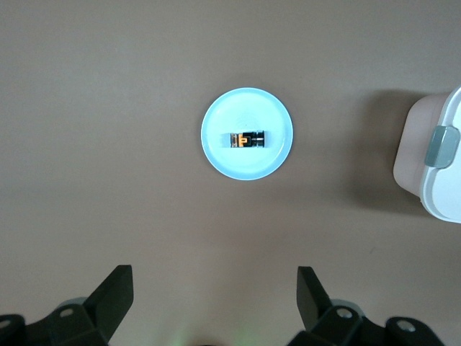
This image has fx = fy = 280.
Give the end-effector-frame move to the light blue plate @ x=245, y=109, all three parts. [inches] right by 1.4 inches / up by 6.3 inches / forward by 16.4 inches
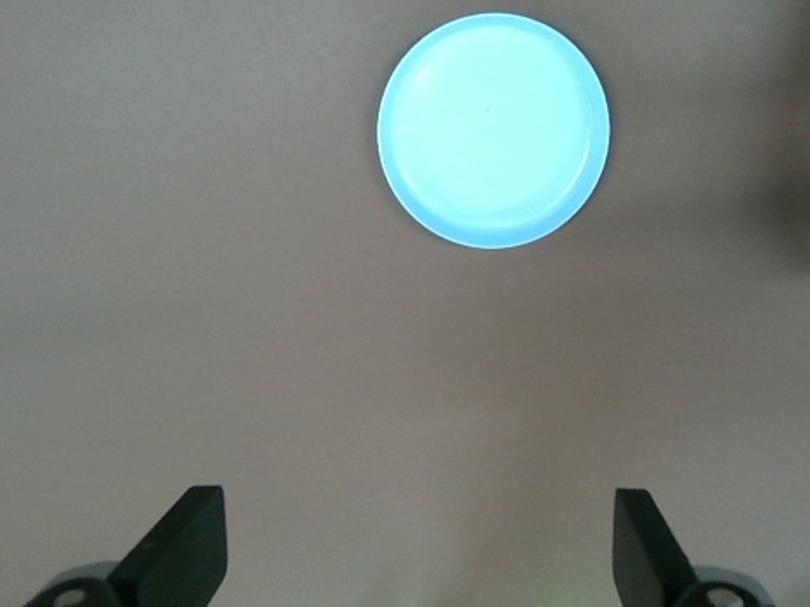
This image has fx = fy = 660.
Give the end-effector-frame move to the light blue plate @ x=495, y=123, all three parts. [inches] right by 1.5 inches / up by 6.0 inches / forward by 15.3 inches
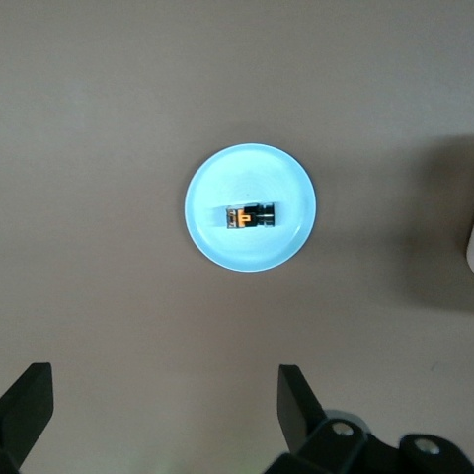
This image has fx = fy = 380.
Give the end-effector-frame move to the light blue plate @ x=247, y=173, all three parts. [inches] right by 3.6 inches / up by 4.9 inches / forward by 15.7 inches
